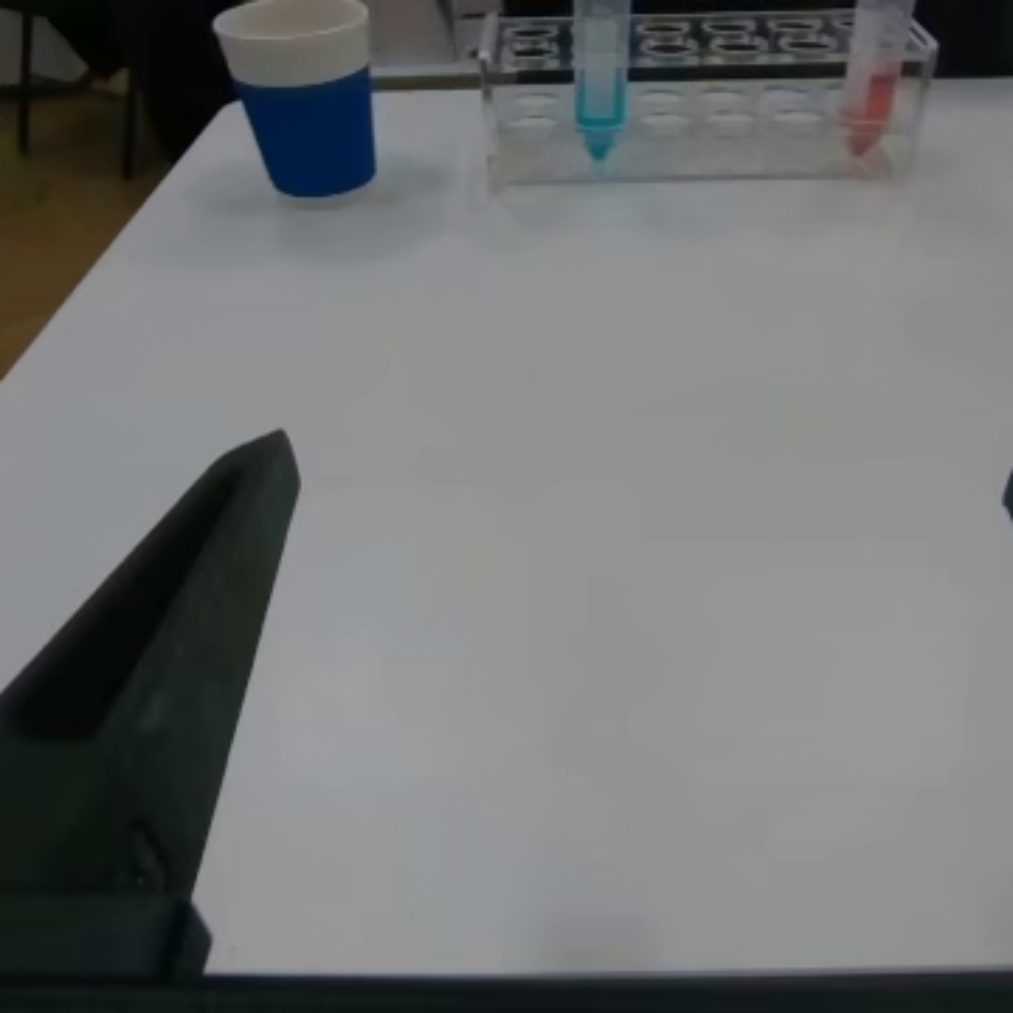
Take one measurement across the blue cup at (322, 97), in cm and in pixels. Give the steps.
Physical size ≈ 6.3 cm
Edge pixels: (244, 102), (370, 95)
Apparent size = sqrt((370 - 244)^2 + (102 - 95)^2) = 126 px
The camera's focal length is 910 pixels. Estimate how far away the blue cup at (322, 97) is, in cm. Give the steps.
Distance from the camera = focal length * physical size / apparent size = 910 * 6.3 / 126 = 45.5 cm
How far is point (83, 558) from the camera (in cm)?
30.9
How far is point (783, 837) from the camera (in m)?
0.23
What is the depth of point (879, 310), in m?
0.41
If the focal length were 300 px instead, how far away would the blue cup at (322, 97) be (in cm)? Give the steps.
Distance from the camera = focal length * physical size / apparent size = 300 * 6.3 / 126 = 15.0 cm
